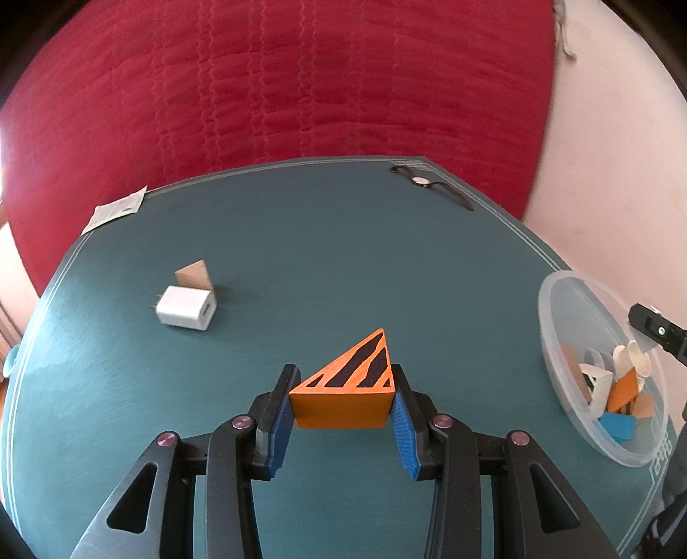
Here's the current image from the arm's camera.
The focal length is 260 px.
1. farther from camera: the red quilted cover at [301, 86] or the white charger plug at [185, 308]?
The red quilted cover.
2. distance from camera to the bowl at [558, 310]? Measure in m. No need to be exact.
About 0.21 meters.
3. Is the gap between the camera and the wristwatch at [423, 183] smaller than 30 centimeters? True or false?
False.
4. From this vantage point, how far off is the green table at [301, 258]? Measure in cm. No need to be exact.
About 26 centimeters.
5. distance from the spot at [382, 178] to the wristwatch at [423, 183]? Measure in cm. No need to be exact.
About 7 centimeters.
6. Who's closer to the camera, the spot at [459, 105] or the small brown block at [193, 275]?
The small brown block at [193, 275].
